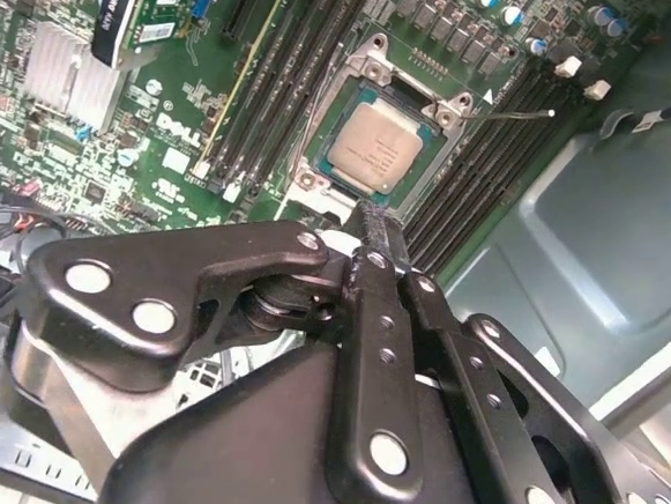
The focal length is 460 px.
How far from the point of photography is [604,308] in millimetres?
184

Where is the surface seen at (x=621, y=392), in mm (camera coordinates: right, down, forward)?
(95, 47, 149)

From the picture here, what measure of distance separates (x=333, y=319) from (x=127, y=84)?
8.49 inches

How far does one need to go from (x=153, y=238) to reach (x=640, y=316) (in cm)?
17.2

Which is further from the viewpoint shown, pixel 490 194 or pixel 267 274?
pixel 490 194

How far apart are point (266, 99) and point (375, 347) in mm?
202

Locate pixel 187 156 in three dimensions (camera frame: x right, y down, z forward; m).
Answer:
(-0.088, -0.057, 0.273)

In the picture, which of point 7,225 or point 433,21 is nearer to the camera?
point 433,21

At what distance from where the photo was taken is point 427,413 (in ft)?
0.272

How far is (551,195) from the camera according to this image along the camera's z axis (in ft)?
0.850

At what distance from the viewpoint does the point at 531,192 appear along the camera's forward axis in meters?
0.273

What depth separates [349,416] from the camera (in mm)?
65

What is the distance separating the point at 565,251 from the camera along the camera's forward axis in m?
0.224

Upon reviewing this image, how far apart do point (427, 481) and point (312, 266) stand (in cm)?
5.4

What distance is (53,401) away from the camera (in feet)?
0.221

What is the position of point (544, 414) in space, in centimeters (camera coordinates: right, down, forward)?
(4.6, 3.6, 9.9)

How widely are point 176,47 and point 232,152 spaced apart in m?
0.061

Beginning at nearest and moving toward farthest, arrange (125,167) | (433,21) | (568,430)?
(568,430) < (433,21) < (125,167)

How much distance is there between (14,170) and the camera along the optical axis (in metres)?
0.281

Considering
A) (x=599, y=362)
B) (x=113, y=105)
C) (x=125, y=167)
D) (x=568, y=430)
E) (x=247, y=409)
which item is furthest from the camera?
(x=125, y=167)

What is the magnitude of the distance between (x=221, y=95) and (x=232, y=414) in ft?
0.742

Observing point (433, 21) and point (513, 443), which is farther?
point (433, 21)

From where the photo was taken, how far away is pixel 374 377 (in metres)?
0.074
